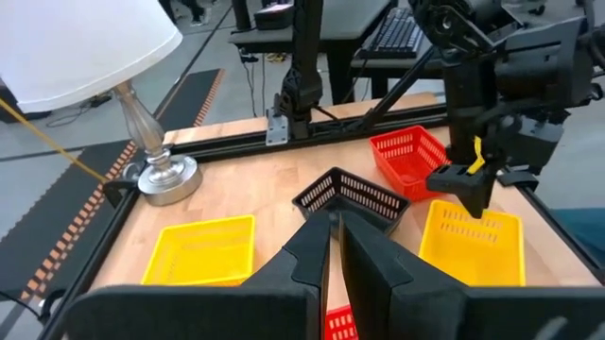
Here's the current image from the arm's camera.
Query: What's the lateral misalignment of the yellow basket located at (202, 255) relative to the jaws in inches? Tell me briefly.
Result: Estimate: 6.9 inches left.
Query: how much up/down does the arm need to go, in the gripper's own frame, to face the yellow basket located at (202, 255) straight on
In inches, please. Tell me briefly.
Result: Looks like 9.3 inches down.
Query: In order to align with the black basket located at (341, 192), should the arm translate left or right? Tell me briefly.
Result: Right!
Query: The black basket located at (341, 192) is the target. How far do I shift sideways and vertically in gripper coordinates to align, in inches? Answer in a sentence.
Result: It's 2.2 inches right and 6.6 inches down.
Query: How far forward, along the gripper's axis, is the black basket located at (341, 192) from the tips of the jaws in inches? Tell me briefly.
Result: Around 16.3 inches forward.
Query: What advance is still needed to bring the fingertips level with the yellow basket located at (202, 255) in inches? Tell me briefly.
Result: About 12.6 inches.
